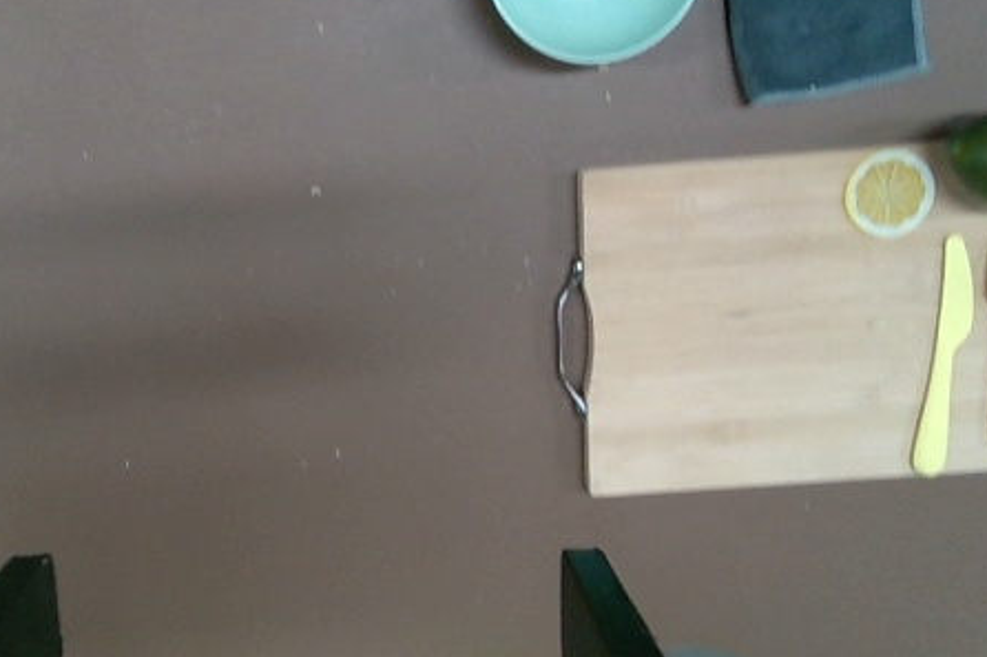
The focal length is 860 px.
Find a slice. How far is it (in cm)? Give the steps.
Position in the image: (890, 189)
Edges: (857, 226), (924, 159)
Apparent size = sqrt((924 - 857)**2 + (226 - 159)**2) = 95 px
Real size ~ 6.0 cm
Depth = focal length * real size / apparent size = 860 * 6.0 / 95 = 54.3 cm
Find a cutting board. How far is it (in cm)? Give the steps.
Position in the image: (764, 332)
Edges: (816, 152), (836, 479)
Apparent size = sqrt((836 - 816)**2 + (479 - 152)**2) = 328 px
Real size ~ 23.8 cm
Depth = focal length * real size / apparent size = 860 * 23.8 / 328 = 62.4 cm
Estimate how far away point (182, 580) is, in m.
0.651
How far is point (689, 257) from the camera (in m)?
0.583
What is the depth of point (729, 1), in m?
0.556
